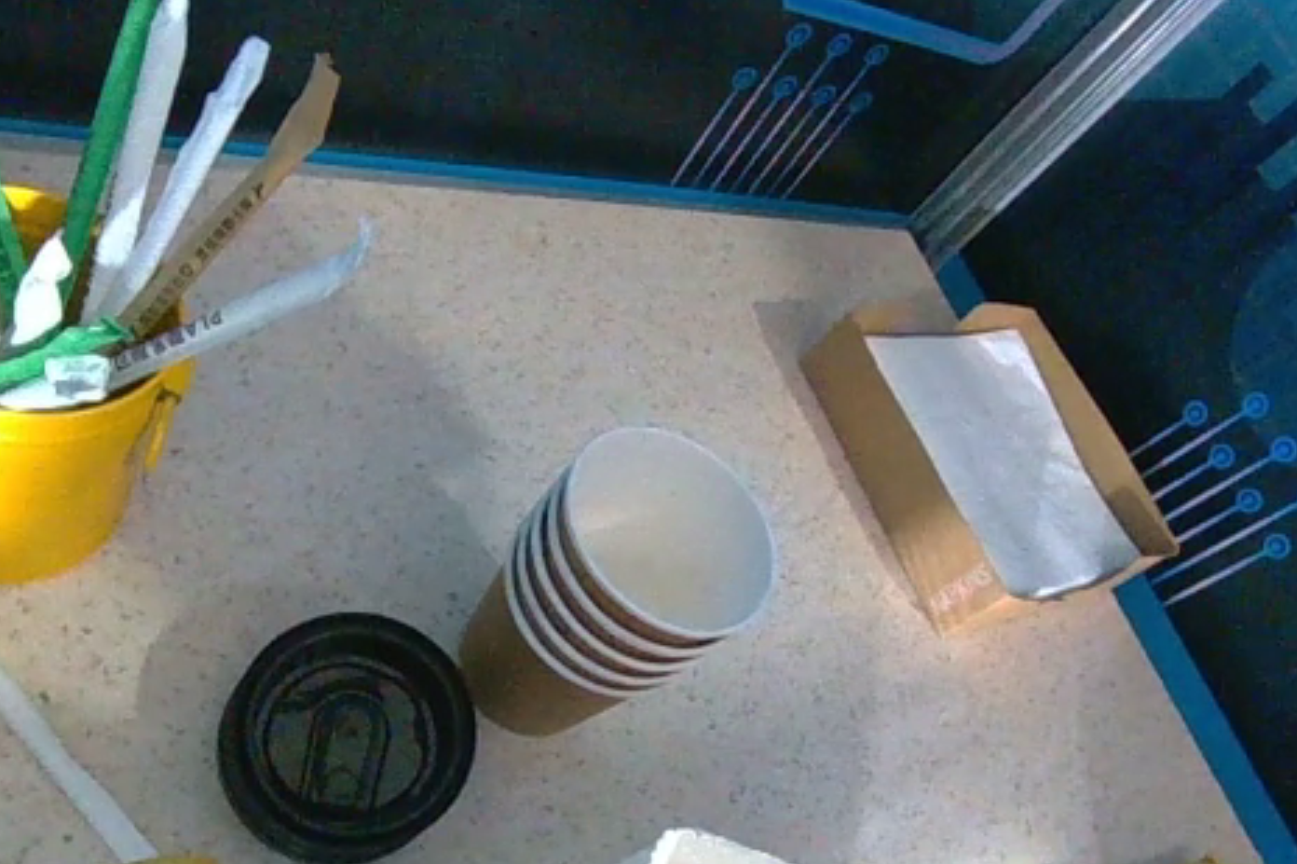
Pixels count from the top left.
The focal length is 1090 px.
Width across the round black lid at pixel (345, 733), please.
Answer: 9.4 centimeters
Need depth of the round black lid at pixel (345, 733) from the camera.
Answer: Around 41.5 centimeters.
